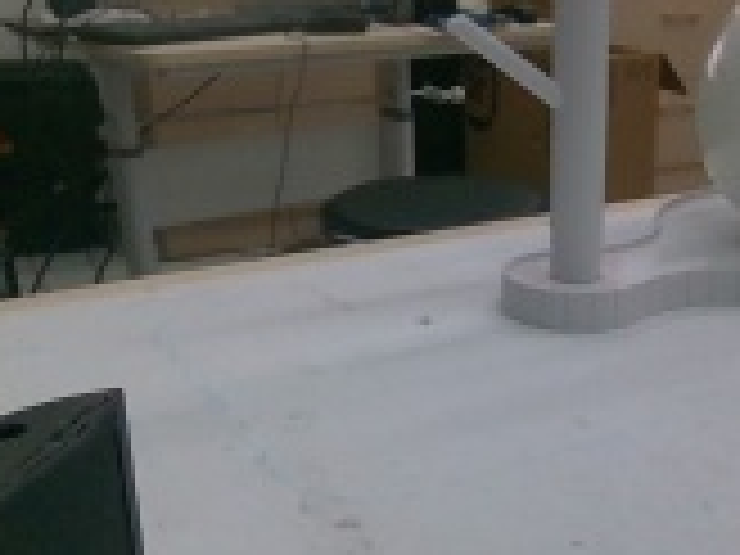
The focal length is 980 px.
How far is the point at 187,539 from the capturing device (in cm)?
24.3

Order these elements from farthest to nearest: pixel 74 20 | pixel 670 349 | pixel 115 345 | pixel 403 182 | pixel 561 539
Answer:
pixel 74 20 > pixel 403 182 > pixel 115 345 > pixel 670 349 > pixel 561 539

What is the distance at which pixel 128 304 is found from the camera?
411mm

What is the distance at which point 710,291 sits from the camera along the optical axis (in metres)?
0.38

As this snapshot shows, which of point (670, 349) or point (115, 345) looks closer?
point (670, 349)

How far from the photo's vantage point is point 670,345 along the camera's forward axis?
13.45 inches

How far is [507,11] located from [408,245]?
4.592 feet

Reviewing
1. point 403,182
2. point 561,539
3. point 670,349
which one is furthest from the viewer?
point 403,182

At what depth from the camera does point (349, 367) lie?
1.111 feet

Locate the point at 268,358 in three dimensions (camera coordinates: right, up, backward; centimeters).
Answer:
(-3.4, -2.9, -35.1)

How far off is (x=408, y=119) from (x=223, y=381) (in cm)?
174.0

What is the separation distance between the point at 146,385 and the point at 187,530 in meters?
0.10

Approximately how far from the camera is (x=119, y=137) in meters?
1.79

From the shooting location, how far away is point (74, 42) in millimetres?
1536

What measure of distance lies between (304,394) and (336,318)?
6.9 cm

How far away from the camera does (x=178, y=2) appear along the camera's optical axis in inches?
94.25

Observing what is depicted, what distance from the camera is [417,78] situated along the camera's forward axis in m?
2.08

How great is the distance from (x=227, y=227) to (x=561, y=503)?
174.5 centimetres

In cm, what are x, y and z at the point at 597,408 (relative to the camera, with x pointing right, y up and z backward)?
(7.1, -4.1, -29.7)

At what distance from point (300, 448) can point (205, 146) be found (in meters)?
1.67

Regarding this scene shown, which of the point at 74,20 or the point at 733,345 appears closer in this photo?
the point at 733,345

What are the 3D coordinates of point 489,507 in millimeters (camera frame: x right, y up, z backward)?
(31, -59, -246)

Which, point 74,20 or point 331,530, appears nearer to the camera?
point 331,530
